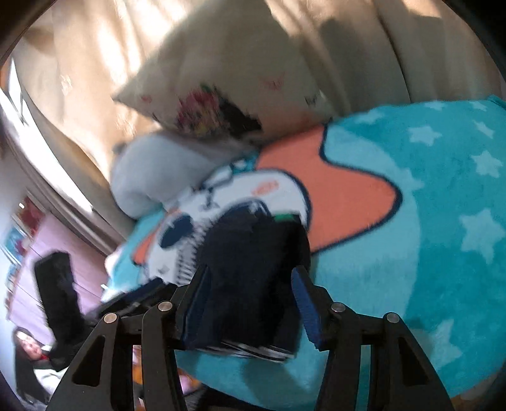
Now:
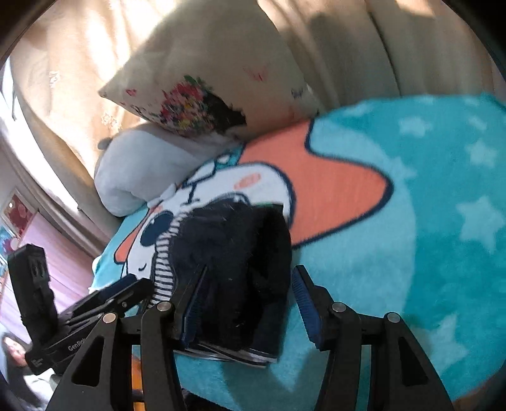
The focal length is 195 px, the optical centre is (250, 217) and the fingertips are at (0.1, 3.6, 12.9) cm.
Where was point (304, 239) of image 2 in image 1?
[319, 247]
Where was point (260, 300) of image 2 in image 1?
[281, 302]
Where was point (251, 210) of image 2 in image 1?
[269, 217]
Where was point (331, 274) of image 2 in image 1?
[343, 279]
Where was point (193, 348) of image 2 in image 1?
[215, 346]
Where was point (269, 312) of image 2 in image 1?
[290, 313]
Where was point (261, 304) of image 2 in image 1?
[282, 306]
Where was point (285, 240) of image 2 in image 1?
[305, 250]
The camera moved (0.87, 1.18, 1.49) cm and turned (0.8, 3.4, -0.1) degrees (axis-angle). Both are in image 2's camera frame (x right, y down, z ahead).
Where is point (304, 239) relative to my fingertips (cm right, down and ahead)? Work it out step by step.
In image 1: (319, 247)
Lens distortion: too large to triangulate
Estimated depth ≈ 16.8 cm
Right of the camera = (x - centre x) × depth / focal length = (304 - 250) × 16.8 / 195 = 4.7 cm
Down from the camera = (y - centre y) × depth / focal length = (239 - 217) × 16.8 / 195 = 1.9 cm
Offset = (right, down, depth) - fingertips = (4.7, 1.9, 16.8) - (0.1, 3.6, 12.9) = (4.6, -1.7, 3.9) cm
Between the fingers? no
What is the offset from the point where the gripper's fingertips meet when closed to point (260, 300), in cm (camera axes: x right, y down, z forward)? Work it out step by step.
In image 1: (281, 302)
Lens distortion: too large to triangulate
Estimated depth ≈ 11.9 cm
Right of the camera ≈ 0.7 cm
Down from the camera ≈ 5.4 cm
Offset = (right, down, depth) - fingertips = (0.7, 5.4, 11.9) - (0.1, 3.6, 12.9) = (0.6, 1.8, -1.0) cm
Between the fingers? maybe
